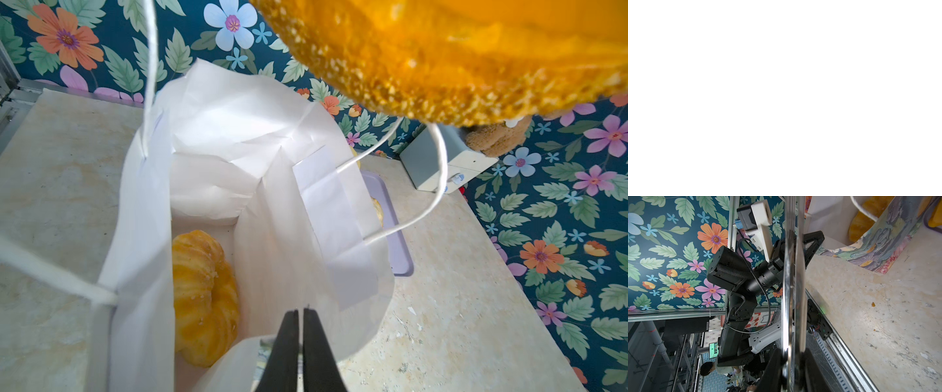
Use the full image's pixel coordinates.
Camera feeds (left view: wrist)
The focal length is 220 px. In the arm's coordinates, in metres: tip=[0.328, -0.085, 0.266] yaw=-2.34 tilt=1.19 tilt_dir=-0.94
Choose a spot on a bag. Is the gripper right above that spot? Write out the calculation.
Bag: pixel (238, 118)
Where the gripper would land: (227, 365)
Error right in the image ~ -0.052 m (measured in the arm's xy plane; from this camera angle, the point appears right of the landing spot)
Error up in the image ~ 0.134 m
Image right, in the arm's axes = (cos(yaw), sin(yaw)) = (cos(-2.34), sin(-2.34)) = (-0.696, -0.718)
Image up, in the arm's axes = (-sin(yaw), cos(yaw)) = (0.718, -0.696)
Move = error right * image right + error up * image up = -0.052 * (-0.696, -0.718) + 0.134 * (0.718, -0.696) = (0.132, -0.056) m
Goal = tip + move = (0.328, -0.085) + (0.132, -0.056) = (0.460, -0.141) m
Length of the move = sqrt(0.132**2 + (-0.056)**2) = 0.143 m
Lined up (within 0.02 m)? 0.143 >= 0.02, so no
